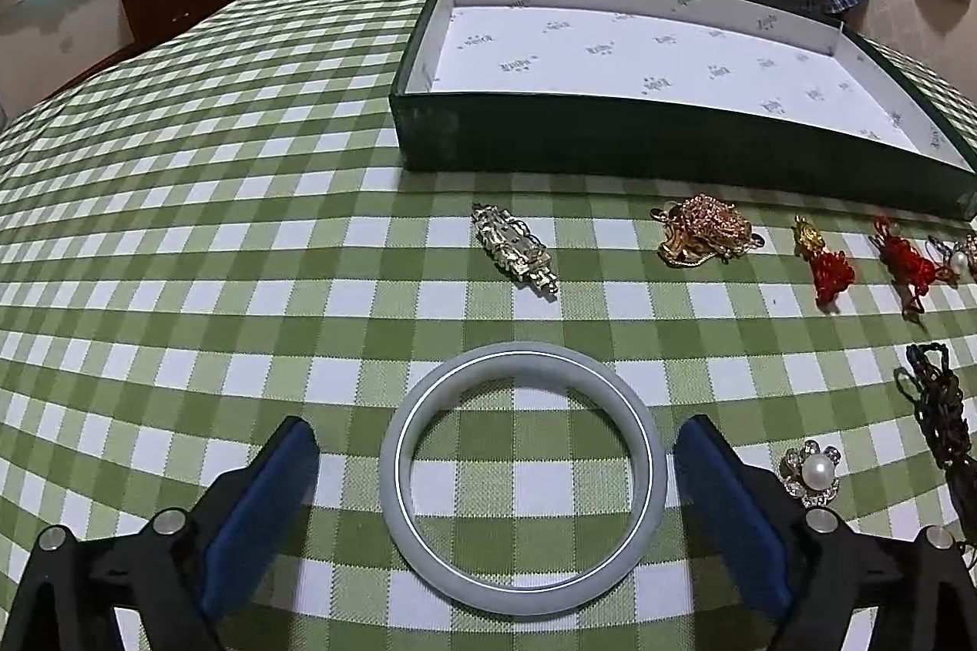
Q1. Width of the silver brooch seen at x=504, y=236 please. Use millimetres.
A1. 17 millimetres

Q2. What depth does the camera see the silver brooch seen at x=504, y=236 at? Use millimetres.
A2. 157 millimetres

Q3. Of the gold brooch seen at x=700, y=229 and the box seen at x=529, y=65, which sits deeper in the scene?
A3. The box

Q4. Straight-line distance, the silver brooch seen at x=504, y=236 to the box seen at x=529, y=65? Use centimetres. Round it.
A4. 14 centimetres

